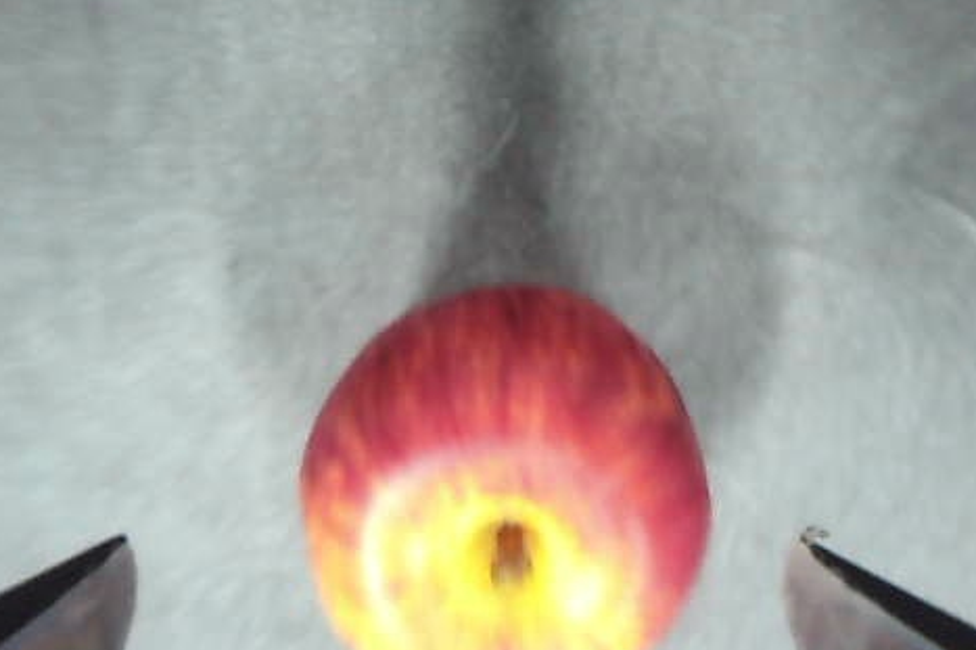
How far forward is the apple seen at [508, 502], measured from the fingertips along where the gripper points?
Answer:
~1.8 cm
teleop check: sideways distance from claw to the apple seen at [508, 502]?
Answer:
right by 0.6 cm
